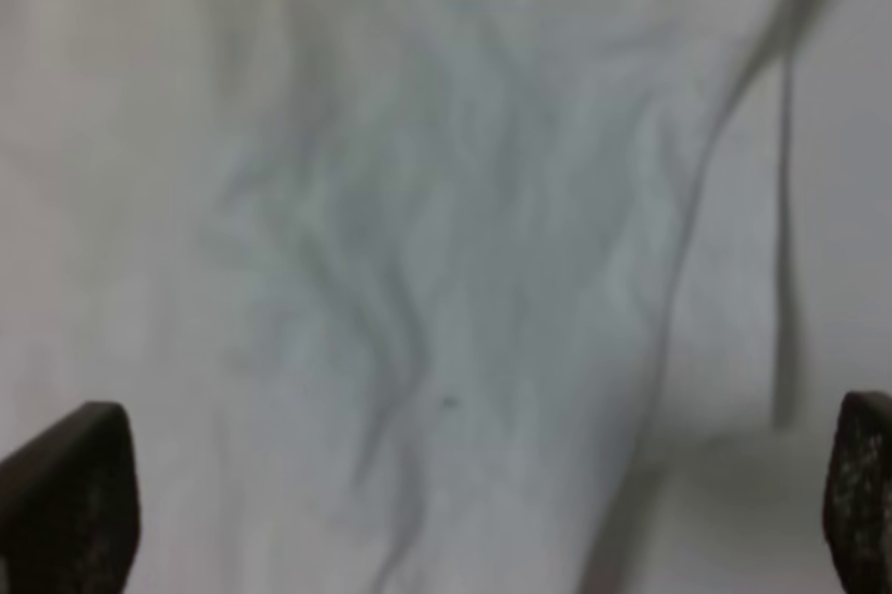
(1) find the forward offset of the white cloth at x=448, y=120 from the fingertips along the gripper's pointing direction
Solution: Roughly 16.8 centimetres ahead of the tips.
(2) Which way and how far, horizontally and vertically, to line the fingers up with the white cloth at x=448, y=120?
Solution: 0.2 centimetres left and 0.4 centimetres up should do it.
